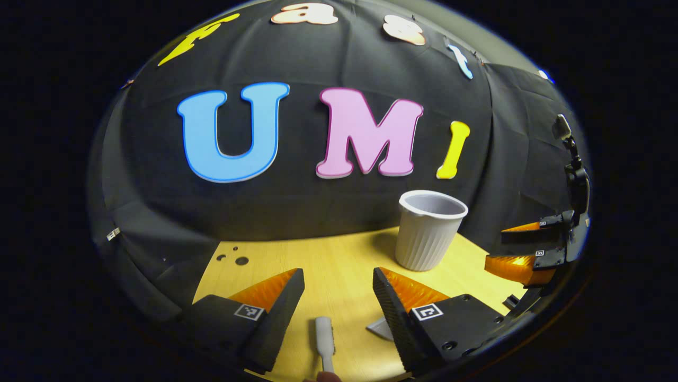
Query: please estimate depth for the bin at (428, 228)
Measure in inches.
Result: It's about 15 inches away.
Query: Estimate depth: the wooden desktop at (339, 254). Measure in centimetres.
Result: About 54 centimetres.
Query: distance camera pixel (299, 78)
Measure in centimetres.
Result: Estimated at 29 centimetres.
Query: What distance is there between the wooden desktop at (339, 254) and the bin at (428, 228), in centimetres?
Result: That's roughly 31 centimetres.
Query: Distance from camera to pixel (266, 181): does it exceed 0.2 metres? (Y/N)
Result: Y
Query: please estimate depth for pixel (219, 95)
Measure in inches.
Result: Approximately 10 inches.
